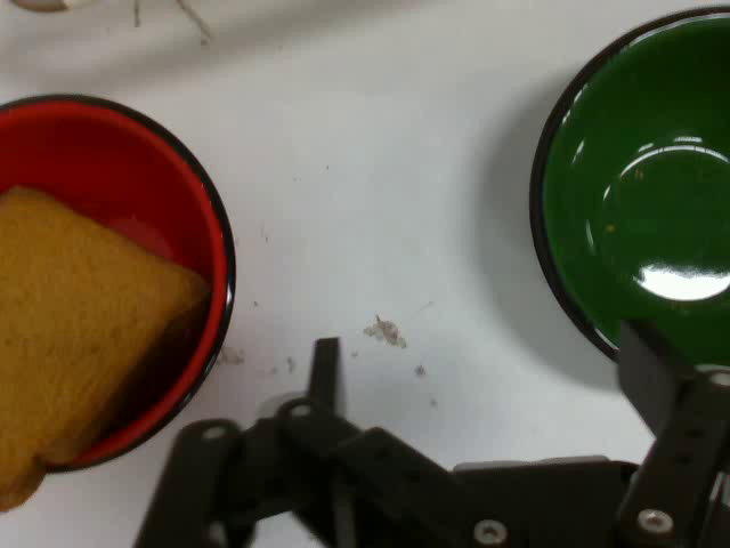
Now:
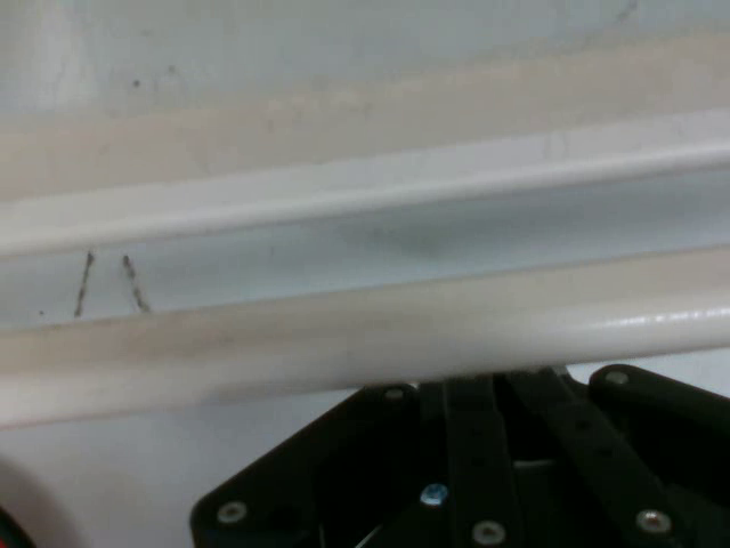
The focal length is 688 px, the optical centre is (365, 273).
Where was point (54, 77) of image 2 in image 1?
out of view
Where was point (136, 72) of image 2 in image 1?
out of view
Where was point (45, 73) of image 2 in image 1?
out of view
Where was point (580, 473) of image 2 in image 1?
on the gripper
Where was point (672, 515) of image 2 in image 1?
on the gripper
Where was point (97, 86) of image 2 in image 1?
out of view
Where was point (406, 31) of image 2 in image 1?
out of view
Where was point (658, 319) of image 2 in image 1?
out of view
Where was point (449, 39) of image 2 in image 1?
out of view
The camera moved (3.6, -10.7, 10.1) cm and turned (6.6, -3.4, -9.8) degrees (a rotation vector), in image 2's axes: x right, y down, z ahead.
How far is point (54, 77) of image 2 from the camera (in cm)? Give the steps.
Match in image 1: out of view, so can't triangulate
Depth ≈ 27.4 cm
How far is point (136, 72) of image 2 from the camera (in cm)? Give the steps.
Match in image 1: out of view, so can't triangulate
Depth ≈ 27.1 cm
